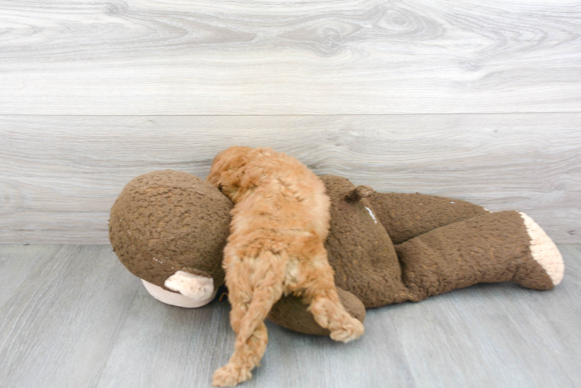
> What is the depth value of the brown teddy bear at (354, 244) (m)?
around 0.737 meters
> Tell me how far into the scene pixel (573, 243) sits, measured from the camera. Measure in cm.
around 92.5 centimeters
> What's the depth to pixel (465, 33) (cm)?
around 77.8 centimeters
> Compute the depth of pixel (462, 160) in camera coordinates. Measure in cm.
around 85.2 centimeters
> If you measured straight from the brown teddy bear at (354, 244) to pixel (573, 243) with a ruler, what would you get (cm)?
around 44.9 centimeters
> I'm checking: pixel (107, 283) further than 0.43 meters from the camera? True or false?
true
